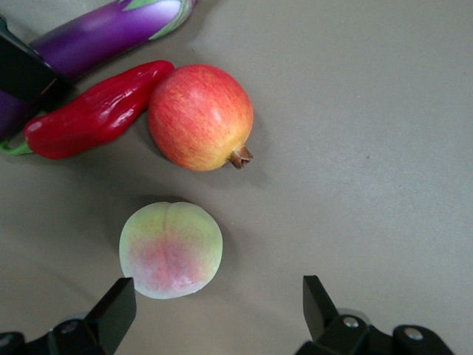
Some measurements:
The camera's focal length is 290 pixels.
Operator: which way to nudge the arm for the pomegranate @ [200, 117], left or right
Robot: Left, I think.
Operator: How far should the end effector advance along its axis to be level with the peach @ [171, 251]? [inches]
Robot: 1.4 in more.
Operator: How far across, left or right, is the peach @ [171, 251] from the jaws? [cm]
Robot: About 3.5 cm left, I think.
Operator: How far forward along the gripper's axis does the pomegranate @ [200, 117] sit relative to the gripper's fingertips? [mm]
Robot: 32 mm more.
